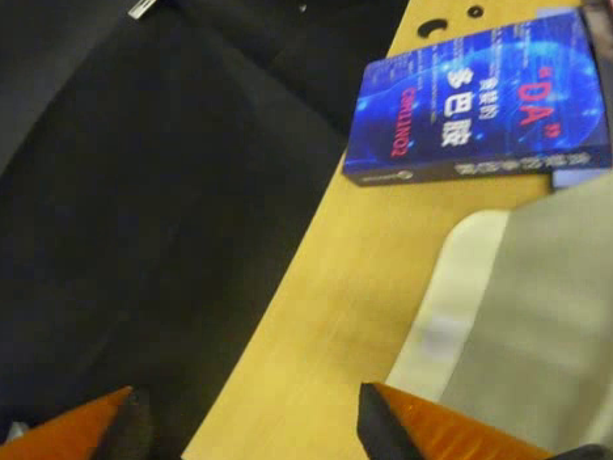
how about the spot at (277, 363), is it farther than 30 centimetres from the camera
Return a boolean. True
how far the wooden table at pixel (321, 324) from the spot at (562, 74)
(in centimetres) 36.3 centimetres.
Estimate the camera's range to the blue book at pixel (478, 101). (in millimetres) 370 millimetres.
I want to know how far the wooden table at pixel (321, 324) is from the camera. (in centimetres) 43.5 centimetres.
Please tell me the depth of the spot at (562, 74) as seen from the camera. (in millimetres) 305 millimetres.
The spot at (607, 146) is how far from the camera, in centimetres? 26.6 centimetres.
